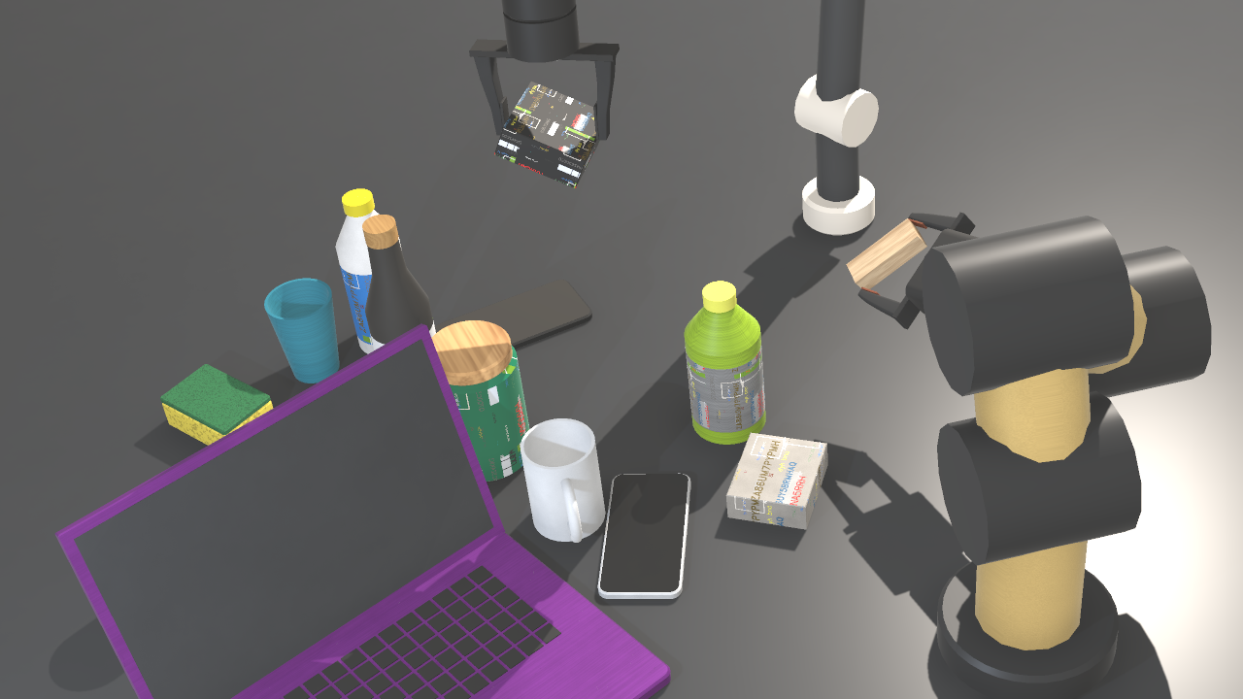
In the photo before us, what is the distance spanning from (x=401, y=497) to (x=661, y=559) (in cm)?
23.1

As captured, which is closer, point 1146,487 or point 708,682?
point 708,682

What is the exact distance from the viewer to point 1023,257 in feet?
4.072

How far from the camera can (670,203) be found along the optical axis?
1983 mm

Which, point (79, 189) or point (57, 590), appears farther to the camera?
point (79, 189)

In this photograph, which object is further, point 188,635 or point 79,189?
point 79,189

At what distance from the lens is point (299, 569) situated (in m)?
1.476

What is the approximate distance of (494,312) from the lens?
1847 millimetres

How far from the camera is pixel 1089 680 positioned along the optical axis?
1.394m

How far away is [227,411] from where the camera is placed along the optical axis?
1721 millimetres

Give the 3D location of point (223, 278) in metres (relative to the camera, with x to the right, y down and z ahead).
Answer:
(-0.435, -0.078, 1.955)

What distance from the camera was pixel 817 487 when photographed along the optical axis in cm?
159.6

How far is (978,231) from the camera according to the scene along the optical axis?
6.192 feet

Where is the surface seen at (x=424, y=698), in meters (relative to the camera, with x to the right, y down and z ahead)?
(-0.160, 0.283, 1.451)

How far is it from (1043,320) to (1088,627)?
0.311 m

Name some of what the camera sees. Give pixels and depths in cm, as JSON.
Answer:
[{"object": "sponge", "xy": [213, 404], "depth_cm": 173.1}]

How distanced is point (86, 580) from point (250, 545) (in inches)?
5.30

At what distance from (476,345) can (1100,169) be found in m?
0.765
